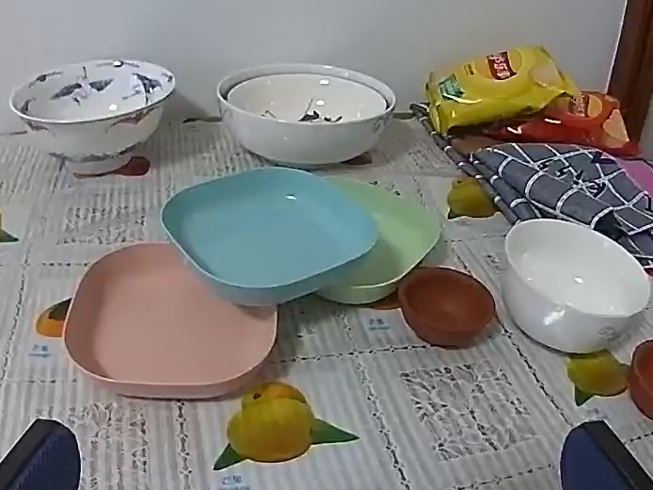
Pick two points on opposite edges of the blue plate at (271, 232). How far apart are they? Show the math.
True size ≈ 14.1 cm
Edges: (184, 256), (367, 211)
Size in the image = √((367 - 184)² + (256 - 211)²) = 188 px
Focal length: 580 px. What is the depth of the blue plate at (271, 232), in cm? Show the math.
Depth = focal length × true size / size in the image = 580 × 14.1 / 188 = 43.5 cm
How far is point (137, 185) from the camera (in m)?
0.57
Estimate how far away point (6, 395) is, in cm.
33.9
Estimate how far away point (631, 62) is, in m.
0.78
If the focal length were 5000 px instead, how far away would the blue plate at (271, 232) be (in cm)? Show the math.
Depth = focal length × true size / size in the image = 5000 × 14.1 / 188 = 375.0 cm
